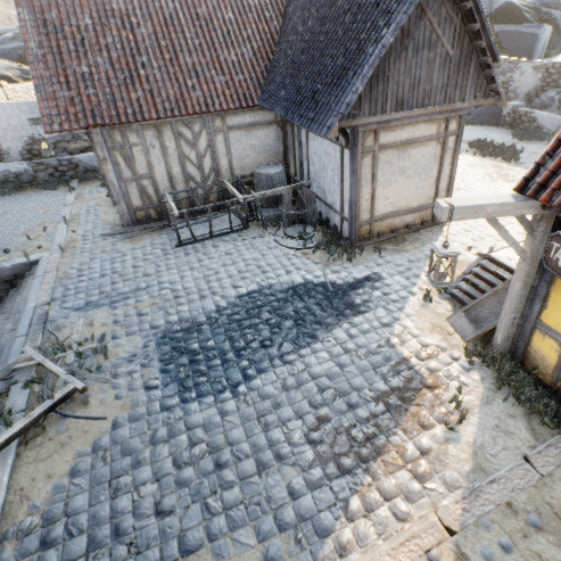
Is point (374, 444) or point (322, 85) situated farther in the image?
point (322, 85)

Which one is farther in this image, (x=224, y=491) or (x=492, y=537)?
(x=224, y=491)

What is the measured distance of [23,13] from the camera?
9498 millimetres

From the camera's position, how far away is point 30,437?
5.68 m

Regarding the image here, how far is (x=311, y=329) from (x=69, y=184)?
11.9m

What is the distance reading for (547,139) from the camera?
1486 cm

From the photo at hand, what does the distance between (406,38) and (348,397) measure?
685cm

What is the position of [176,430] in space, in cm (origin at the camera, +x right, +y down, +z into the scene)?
(-146, 214, 550)

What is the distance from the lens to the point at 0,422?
19.6ft

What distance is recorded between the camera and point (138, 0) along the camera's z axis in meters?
10.2

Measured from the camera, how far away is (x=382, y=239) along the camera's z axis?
926 cm

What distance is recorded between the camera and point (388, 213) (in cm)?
893

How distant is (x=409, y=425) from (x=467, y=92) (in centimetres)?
737

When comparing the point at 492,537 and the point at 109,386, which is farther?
the point at 109,386

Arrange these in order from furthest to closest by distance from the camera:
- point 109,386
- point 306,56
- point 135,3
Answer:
point 135,3 → point 306,56 → point 109,386

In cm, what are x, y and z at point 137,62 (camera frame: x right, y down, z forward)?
(-382, -590, 976)

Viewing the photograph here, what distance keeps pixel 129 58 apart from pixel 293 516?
36.2 ft

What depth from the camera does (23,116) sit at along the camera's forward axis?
46.1 ft

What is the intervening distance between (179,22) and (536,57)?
1981 centimetres

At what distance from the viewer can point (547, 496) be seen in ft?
13.9

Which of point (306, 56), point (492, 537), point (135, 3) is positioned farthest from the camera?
point (135, 3)

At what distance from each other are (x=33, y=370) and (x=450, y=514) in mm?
6742

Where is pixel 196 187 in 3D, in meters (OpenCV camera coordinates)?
(-2.41, -2.75, 10.66)
